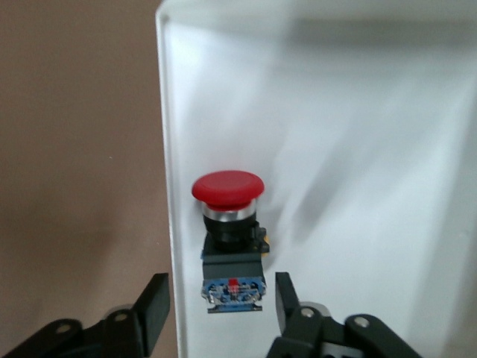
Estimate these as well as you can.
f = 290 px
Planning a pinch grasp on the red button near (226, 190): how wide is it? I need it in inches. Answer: 1.9 inches.
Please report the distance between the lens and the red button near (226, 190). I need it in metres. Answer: 0.186 metres.
